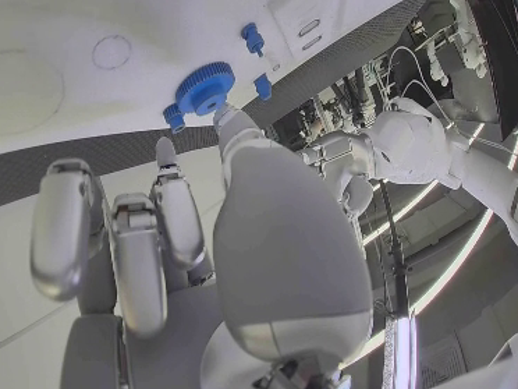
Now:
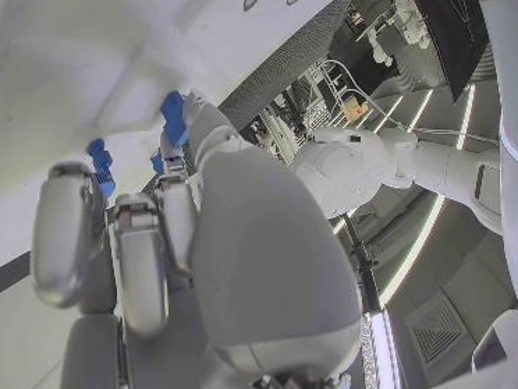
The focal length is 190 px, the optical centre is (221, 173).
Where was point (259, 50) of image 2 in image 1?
[363, 13]
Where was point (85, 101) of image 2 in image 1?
out of view
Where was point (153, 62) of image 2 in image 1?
out of view
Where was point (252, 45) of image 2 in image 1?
[364, 4]
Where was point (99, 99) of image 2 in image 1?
out of view
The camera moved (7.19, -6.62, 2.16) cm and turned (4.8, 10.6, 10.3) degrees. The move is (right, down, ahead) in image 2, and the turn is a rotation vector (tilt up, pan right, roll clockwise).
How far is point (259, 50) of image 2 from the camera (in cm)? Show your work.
Same point in image 1: (363, 13)
Lens distortion: too large to triangulate
Estimated depth ≈ 18.1 cm
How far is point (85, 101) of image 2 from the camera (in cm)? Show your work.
Same point in image 1: out of view, so can't triangulate
Estimated depth ≈ 8.2 cm
